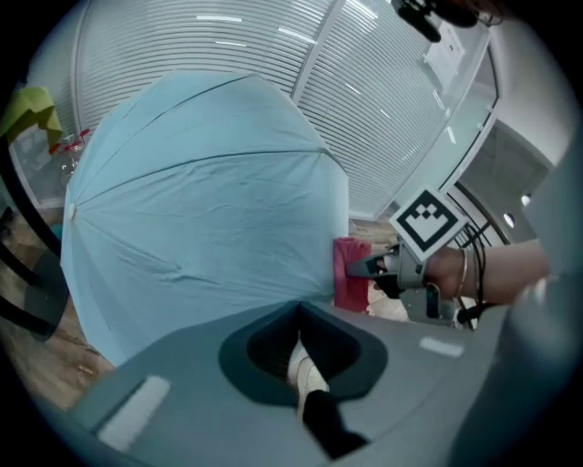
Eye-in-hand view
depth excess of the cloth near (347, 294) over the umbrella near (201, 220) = 9 cm
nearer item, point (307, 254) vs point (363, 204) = point (307, 254)
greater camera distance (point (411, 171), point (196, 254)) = point (411, 171)
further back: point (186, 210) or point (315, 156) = point (315, 156)
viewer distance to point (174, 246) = 11 cm
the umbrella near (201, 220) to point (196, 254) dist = 4 cm
